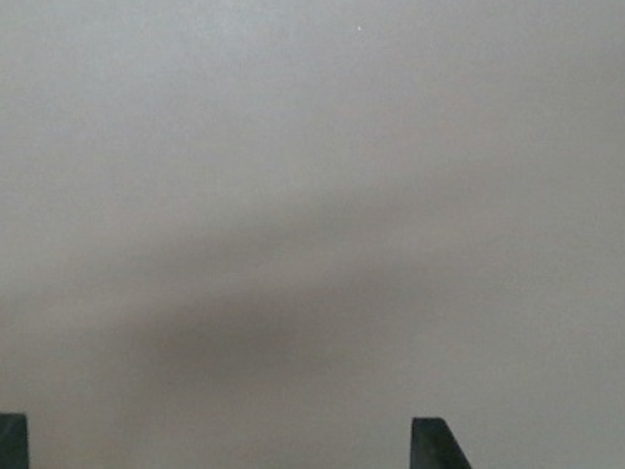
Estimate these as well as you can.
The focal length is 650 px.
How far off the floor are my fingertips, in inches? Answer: 16.1 inches
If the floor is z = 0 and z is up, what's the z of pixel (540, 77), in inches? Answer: 0.0 inches
